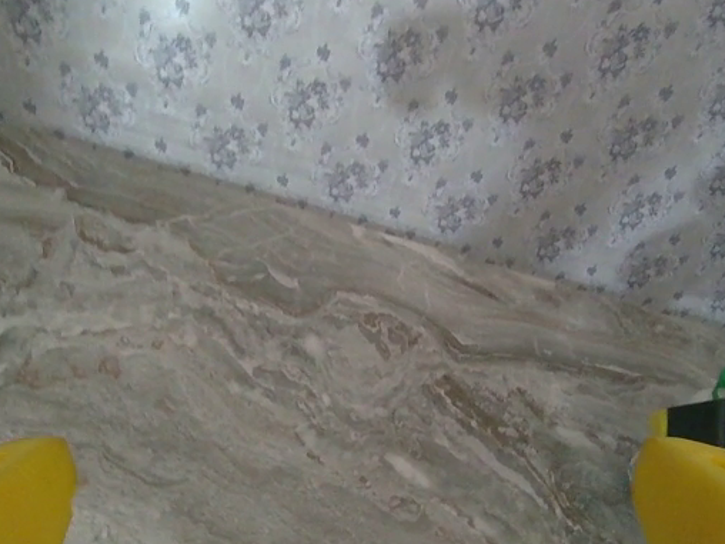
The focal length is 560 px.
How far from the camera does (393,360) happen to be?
0.435 meters

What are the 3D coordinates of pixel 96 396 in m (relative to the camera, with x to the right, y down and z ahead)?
(-0.158, 0.074, 0.327)

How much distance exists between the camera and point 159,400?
34.0cm

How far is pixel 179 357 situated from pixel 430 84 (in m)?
0.303

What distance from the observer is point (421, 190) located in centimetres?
54.8

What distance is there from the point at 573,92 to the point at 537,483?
1.060ft

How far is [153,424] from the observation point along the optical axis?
32.7 cm

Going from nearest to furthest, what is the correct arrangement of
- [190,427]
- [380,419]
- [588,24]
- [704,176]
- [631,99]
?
1. [190,427]
2. [380,419]
3. [588,24]
4. [631,99]
5. [704,176]

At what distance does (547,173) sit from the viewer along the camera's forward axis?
21.20 inches

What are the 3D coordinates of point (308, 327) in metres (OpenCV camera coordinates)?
(-0.041, 0.042, 0.429)

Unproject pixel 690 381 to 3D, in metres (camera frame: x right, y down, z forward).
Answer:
(0.321, 0.108, 0.557)

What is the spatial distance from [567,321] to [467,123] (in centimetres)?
21.8

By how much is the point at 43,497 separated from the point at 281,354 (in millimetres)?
318

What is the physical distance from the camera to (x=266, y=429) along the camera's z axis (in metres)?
0.353

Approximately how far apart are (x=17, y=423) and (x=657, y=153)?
1.816ft

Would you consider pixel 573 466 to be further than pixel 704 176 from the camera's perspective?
No

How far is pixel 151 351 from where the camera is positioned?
1.192ft

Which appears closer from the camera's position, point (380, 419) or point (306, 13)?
point (380, 419)

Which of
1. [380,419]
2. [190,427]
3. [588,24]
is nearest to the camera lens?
[190,427]

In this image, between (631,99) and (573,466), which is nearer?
(573,466)

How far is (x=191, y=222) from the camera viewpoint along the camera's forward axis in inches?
18.48

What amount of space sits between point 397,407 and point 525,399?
4.70 inches

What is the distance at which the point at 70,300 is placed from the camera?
36.9cm
